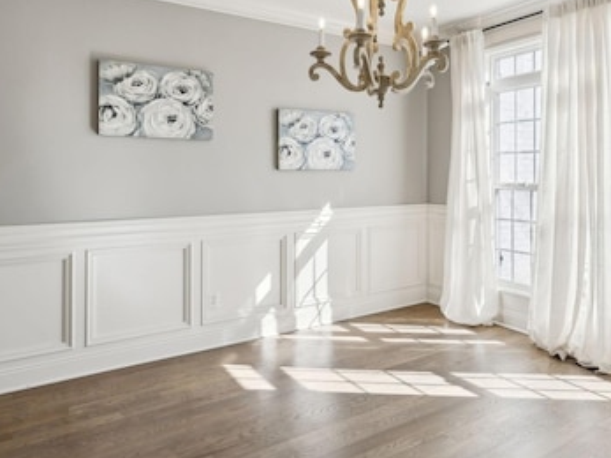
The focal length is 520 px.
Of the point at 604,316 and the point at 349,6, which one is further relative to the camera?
the point at 349,6

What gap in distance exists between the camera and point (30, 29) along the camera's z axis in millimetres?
3384

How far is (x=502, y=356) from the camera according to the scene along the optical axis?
379cm

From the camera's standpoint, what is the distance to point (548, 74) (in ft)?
12.0

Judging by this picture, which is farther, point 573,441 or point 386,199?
point 386,199

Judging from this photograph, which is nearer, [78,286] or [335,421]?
[335,421]

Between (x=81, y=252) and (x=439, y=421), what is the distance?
8.22 feet

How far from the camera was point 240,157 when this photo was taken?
165 inches

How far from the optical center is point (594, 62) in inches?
131

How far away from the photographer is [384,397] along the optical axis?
323 cm

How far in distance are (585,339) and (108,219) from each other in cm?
343

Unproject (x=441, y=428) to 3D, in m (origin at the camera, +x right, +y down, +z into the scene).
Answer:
(0.74, 1.05, 2.82)

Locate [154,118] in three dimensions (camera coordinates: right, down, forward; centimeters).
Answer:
(-106, -80, 377)

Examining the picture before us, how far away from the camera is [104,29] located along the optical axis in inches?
142

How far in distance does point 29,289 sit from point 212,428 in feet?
5.02

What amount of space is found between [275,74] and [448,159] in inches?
74.5

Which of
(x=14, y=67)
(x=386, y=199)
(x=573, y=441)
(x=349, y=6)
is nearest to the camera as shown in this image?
(x=573, y=441)

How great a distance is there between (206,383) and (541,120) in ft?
10.2

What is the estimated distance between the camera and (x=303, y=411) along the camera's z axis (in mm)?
3091

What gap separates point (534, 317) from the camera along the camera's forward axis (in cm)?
396

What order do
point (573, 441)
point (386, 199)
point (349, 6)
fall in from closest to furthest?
point (573, 441)
point (349, 6)
point (386, 199)

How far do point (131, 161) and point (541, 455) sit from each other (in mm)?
3104

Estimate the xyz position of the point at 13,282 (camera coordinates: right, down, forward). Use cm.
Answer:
(-178, 31, 349)
